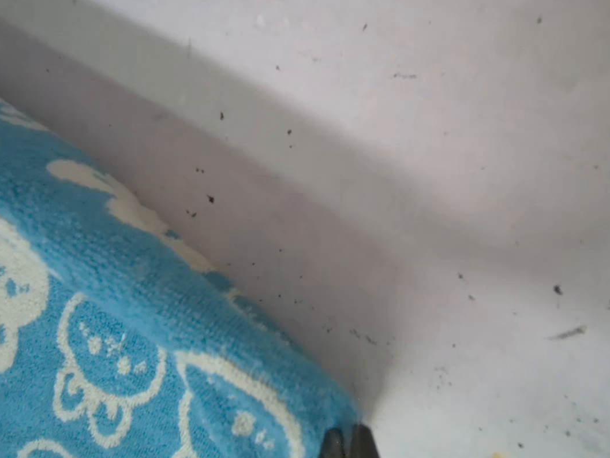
The spot at pixel (356, 242) lies at roughly 14 centimeters from the camera.
Relative to the camera, the spot at pixel (179, 153) sits at a depth of 15 centimeters.
The direct distance between the spot at pixel (165, 112) and the spot at pixel (117, 56) works out to 3 centimeters.
Between the spot at pixel (343, 8) and the spot at pixel (109, 44), the lens is nearest to the spot at pixel (343, 8).
The camera is separated from the spot at pixel (117, 56) by 15 centimeters.
Of the spot at pixel (502, 346) and the spot at pixel (165, 112), the one with the larger depth is the spot at pixel (165, 112).
The vector from the spot at pixel (109, 44) to the spot at pixel (343, 8) has a length of 9 centimeters.
